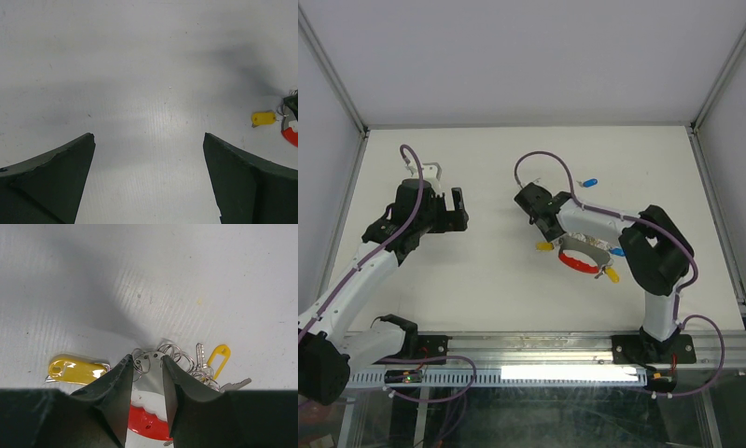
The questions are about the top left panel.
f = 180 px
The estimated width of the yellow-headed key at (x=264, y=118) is 0.023 m.
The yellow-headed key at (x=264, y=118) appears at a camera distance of 0.328 m.
